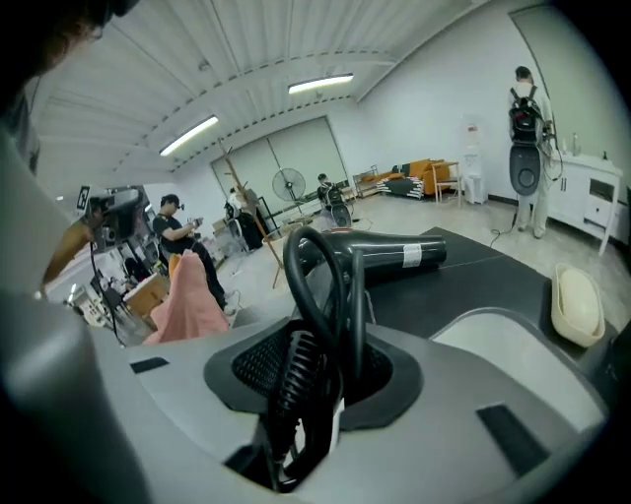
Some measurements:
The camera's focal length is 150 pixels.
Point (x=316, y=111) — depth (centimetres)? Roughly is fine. 313 cm
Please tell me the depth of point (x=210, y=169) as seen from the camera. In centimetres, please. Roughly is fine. 330 cm
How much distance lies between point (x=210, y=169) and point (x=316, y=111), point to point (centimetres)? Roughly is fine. 328 cm
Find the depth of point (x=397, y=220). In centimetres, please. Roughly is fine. 208 cm
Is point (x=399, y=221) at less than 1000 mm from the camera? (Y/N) N
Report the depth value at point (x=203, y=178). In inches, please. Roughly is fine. 132 in
